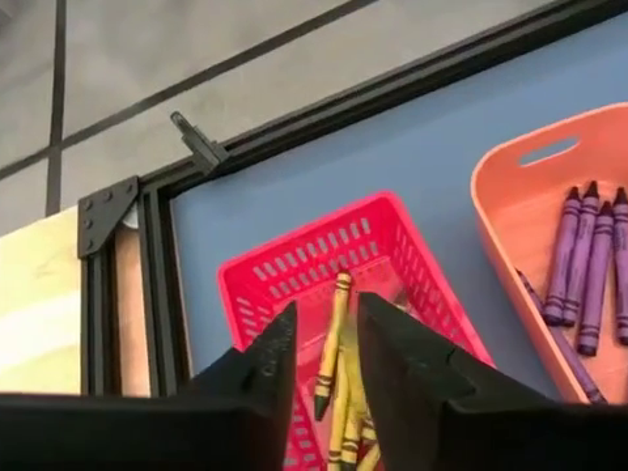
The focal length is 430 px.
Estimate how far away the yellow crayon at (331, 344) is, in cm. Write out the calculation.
Physical size ~ 9.3 cm
Opposite edges: (317, 420), (345, 272)
Size in the image = sqrt((345 - 317)**2 + (420 - 272)**2) = 151 px
Distance = focal length * physical size / size in the image = 430 * 9.3 / 151 = 26.5 cm
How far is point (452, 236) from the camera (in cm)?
27.8
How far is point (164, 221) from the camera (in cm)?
34.4
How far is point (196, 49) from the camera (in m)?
1.784
